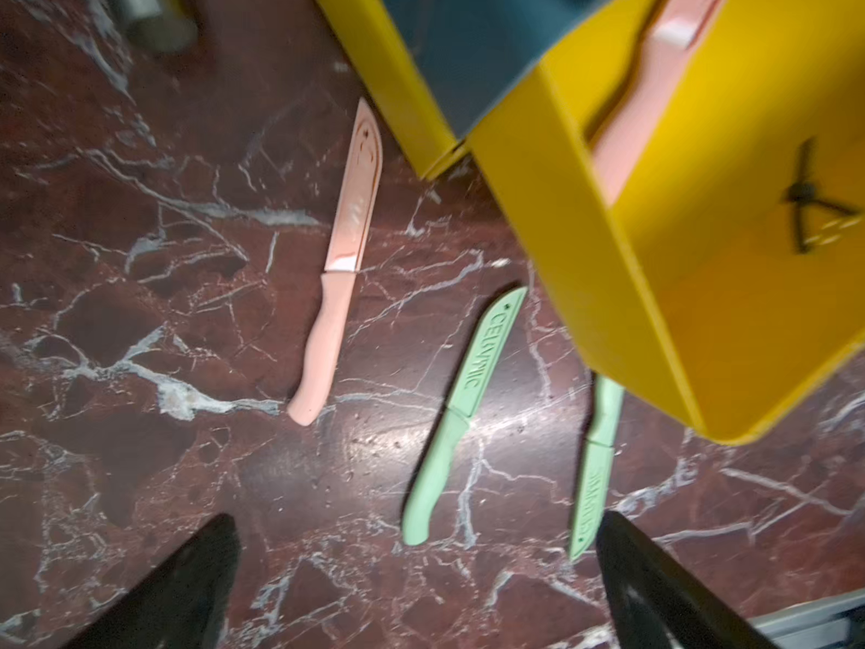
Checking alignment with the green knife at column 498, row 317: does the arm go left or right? right
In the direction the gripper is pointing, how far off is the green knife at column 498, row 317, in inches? approximately 5.5 in
